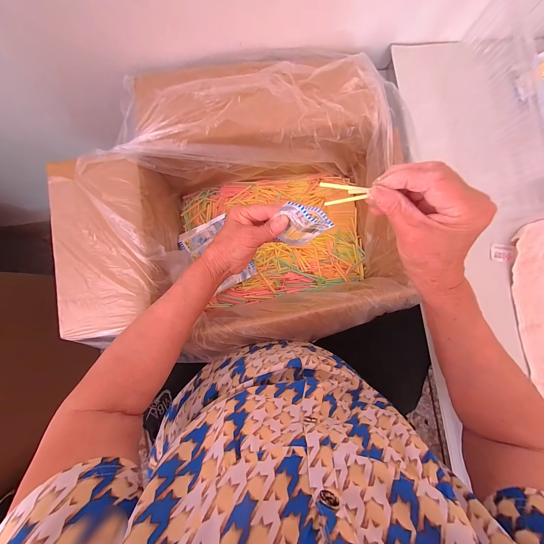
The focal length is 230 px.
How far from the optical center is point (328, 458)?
0.204 metres

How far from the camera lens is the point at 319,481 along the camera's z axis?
19.2 cm

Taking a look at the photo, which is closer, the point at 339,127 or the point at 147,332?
the point at 147,332

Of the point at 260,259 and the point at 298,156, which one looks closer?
the point at 298,156

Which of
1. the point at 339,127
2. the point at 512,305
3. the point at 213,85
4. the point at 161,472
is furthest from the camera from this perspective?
the point at 512,305

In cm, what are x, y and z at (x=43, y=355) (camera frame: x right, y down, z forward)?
(-54.8, 20.1, 55.9)

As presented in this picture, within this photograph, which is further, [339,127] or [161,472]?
[339,127]

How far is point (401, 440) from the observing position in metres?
0.225

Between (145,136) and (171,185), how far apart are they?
114 mm

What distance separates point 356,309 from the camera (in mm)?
351

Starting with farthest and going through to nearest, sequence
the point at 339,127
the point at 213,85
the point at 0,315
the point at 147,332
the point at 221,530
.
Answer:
the point at 0,315 > the point at 339,127 > the point at 213,85 > the point at 147,332 > the point at 221,530

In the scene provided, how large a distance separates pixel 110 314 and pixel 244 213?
218 millimetres

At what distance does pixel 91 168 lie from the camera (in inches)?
11.86

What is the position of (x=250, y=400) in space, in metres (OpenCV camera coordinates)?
(-0.023, 0.140, 0.254)

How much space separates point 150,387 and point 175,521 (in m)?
0.124

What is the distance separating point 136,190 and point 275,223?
19.2 cm

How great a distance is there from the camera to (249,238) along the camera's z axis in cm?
29.2

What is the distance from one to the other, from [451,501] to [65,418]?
33.6cm

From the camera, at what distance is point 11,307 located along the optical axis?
0.484 m

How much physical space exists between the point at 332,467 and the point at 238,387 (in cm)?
12.7

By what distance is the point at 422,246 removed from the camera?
204mm

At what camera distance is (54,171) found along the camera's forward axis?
0.306 metres

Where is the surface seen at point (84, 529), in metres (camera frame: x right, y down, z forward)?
(-0.125, 0.172, 0.156)
